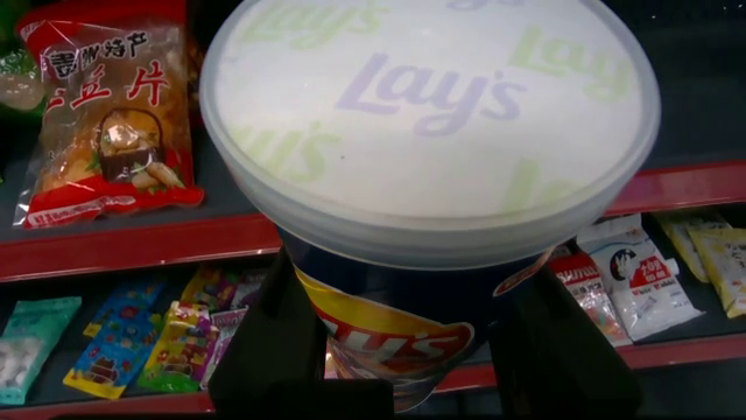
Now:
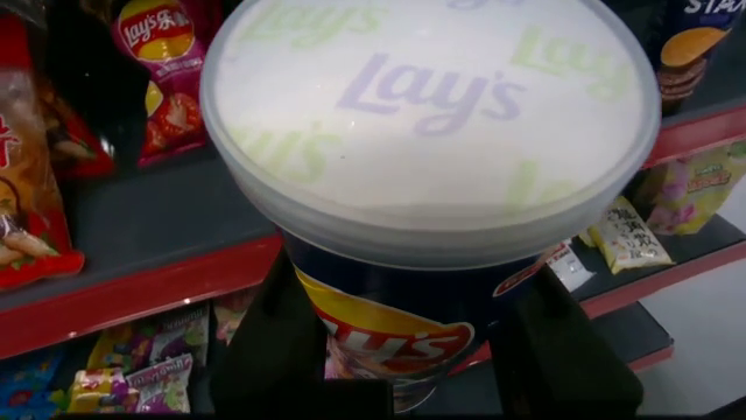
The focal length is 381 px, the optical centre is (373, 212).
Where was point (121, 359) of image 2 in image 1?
[208, 299]
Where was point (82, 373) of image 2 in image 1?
[176, 304]
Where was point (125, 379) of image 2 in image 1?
[209, 317]
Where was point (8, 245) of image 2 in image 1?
[149, 172]
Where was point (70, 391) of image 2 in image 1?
[165, 316]
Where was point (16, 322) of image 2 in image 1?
[146, 239]
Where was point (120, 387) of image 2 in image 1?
[205, 323]
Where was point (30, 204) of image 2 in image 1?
[169, 141]
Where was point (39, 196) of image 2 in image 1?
[175, 135]
